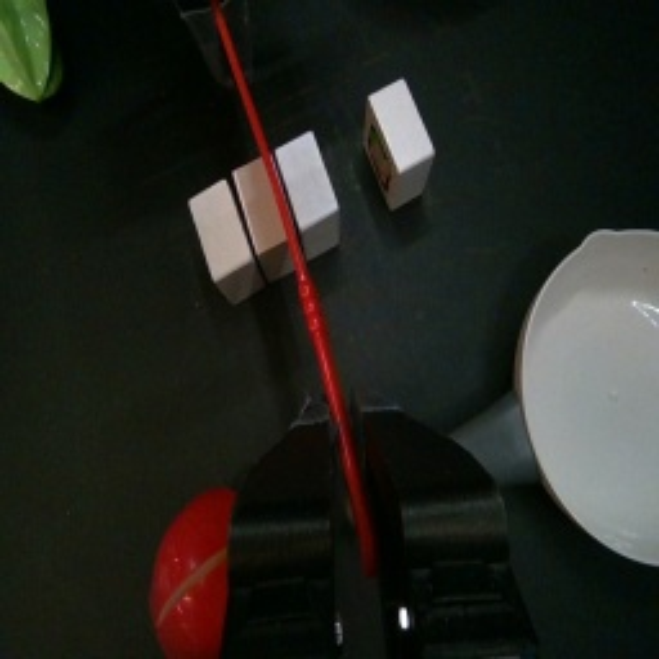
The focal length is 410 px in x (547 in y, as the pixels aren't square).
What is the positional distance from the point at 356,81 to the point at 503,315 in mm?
147

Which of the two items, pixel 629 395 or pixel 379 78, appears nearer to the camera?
pixel 629 395

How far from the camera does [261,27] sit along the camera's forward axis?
27.8 cm

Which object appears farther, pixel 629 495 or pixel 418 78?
pixel 418 78

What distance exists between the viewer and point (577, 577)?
0.199 metres

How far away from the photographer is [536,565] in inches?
7.90

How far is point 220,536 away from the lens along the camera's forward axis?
168mm

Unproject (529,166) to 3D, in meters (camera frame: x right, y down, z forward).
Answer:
(0.123, -0.075, 0.250)

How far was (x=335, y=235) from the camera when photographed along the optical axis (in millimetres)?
226

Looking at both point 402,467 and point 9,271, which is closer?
point 402,467

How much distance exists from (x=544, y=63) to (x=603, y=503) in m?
0.208

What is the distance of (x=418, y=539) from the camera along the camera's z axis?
0.233 feet

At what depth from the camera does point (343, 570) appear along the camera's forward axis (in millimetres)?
202

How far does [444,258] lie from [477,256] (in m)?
0.020

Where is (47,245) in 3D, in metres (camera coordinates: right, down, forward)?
(-0.174, -0.037, 0.246)

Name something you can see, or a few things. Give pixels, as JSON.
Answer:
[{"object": "knife", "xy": [279, 207]}]

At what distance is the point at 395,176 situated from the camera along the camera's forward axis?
8.52 inches

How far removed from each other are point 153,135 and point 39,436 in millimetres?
151
